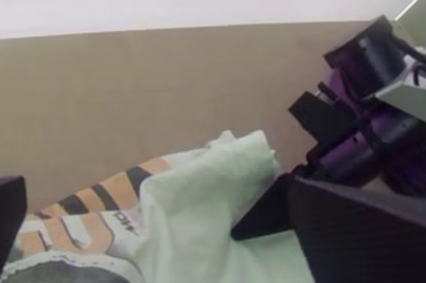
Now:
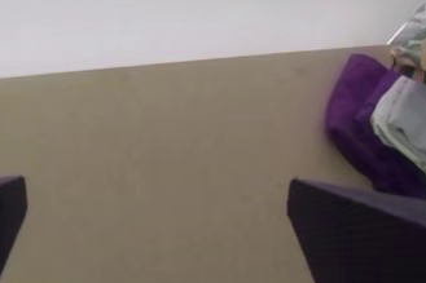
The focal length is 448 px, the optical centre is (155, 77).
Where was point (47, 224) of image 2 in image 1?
[28, 194]
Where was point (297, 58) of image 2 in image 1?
[300, 29]
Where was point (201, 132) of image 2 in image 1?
[196, 102]
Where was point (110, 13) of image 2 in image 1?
out of view
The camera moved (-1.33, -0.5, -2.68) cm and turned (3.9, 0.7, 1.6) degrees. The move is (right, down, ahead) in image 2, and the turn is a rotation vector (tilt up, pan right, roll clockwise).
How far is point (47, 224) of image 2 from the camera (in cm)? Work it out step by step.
In image 1: (28, 194)
Lens distortion: too large to triangulate
Depth: about 41.2 cm
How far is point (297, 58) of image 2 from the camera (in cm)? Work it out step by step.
In image 1: (300, 29)
Lens distortion: too large to triangulate
Depth: about 70.1 cm
